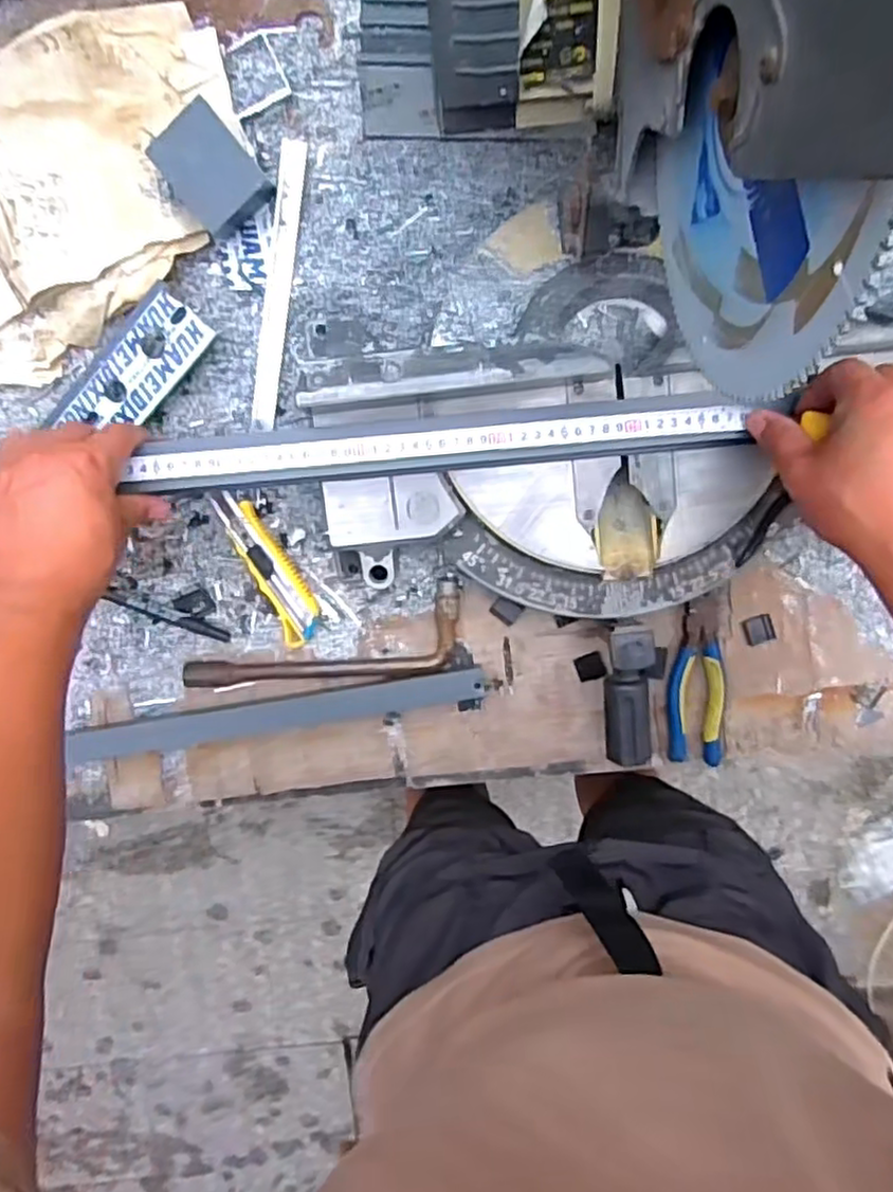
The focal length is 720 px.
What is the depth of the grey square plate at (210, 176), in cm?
55.6
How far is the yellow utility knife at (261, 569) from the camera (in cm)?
63.9
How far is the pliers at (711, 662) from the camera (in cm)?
66.6
